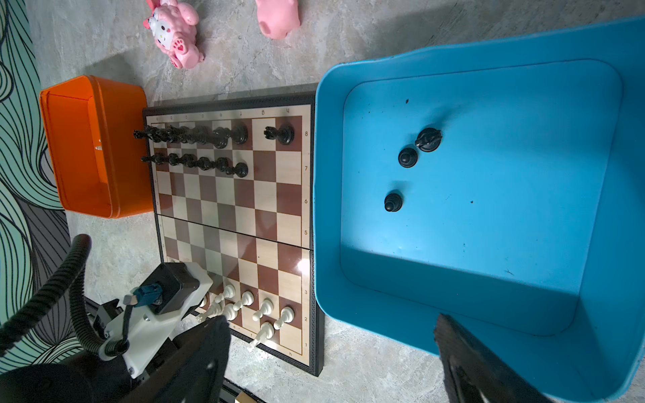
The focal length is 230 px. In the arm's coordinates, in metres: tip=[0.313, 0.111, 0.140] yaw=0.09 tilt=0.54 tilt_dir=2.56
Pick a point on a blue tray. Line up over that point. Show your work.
Blue tray: pixel (454, 285)
Spot straight below the gripper: (389, 237)
Error right in the image ~ 0.055 m
Error up in the image ~ -0.033 m
Image right, in the arm's axes = (cos(yaw), sin(yaw)) = (cos(0.09), sin(0.09)) = (0.996, 0.090)
Image up, in the arm's axes = (-sin(yaw), cos(yaw)) = (-0.090, 0.996)
Move = error right * image right + error up * image up = 0.055 * (0.996, 0.090) + (-0.033) * (-0.090, 0.996) = (0.058, -0.028) m
Goal = tip + move = (0.313, 0.111) + (0.058, -0.028) = (0.371, 0.083) m
Distance to move = sqrt(0.058**2 + (-0.028)**2) = 0.064 m
Lined up before the move (within 0.02 m)? 0.064 >= 0.02, so no
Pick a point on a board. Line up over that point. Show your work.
Board: pixel (265, 209)
Spot straight below the gripper: (389, 237)
Error right in the image ~ -0.133 m
Error up in the image ~ 0.017 m
Image right, in the arm's axes = (cos(yaw), sin(yaw)) = (cos(0.09), sin(0.09)) = (0.996, 0.090)
Image up, in the arm's axes = (-sin(yaw), cos(yaw)) = (-0.090, 0.996)
Move = error right * image right + error up * image up = -0.133 * (0.996, 0.090) + 0.017 * (-0.090, 0.996) = (-0.134, 0.005) m
Goal = tip + move = (0.313, 0.111) + (-0.134, 0.005) = (0.179, 0.116) m
Distance to move = sqrt((-0.134)**2 + 0.005**2) = 0.134 m
Lined up before the move (within 0.02 m)? 0.134 >= 0.02, so no
